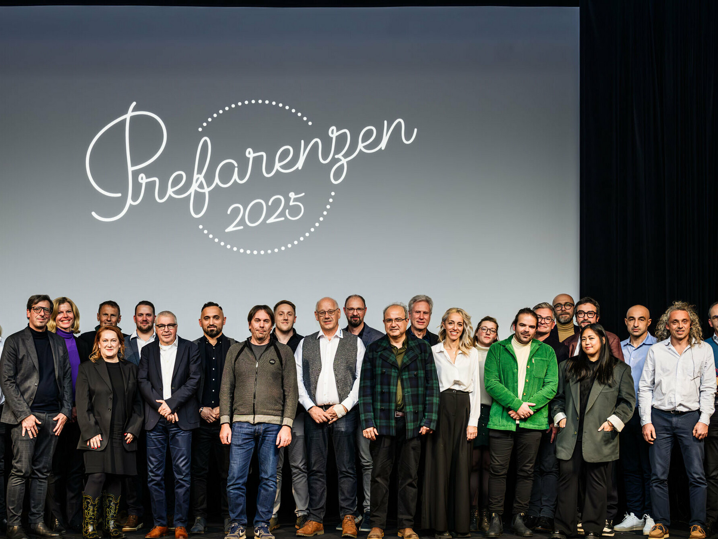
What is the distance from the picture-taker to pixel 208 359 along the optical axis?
5060mm

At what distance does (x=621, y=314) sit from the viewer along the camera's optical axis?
634cm

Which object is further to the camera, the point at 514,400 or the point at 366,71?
the point at 366,71

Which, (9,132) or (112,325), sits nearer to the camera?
(112,325)

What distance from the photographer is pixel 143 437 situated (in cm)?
516

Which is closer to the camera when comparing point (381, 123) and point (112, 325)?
point (112, 325)

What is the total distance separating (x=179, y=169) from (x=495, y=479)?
3.37m

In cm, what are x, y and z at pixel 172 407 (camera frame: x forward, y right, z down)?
(480, -115, 85)

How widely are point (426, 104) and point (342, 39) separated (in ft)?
2.80

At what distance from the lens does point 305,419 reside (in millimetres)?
5050

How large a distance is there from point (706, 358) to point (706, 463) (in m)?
0.67

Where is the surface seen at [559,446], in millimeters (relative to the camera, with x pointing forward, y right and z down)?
(4912, 1223, 1081)

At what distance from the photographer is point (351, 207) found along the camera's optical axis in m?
6.37

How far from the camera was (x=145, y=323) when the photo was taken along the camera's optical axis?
17.1 ft

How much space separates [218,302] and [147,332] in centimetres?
106

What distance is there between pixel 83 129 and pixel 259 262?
1.76m

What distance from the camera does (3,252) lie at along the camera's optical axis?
6.07 metres

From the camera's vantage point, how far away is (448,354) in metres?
4.97

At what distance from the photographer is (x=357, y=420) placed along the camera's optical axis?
507cm

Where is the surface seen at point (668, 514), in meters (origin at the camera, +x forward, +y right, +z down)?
(4.96, 1.89, 1.50)

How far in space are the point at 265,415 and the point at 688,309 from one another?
2717 mm
